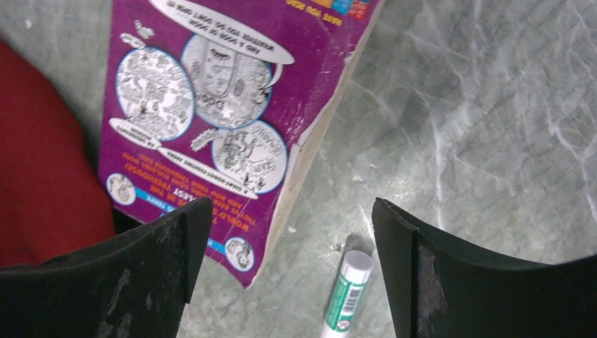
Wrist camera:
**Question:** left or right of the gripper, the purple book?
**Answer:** left

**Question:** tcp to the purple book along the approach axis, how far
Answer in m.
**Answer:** 0.050

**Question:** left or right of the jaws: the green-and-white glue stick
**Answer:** right

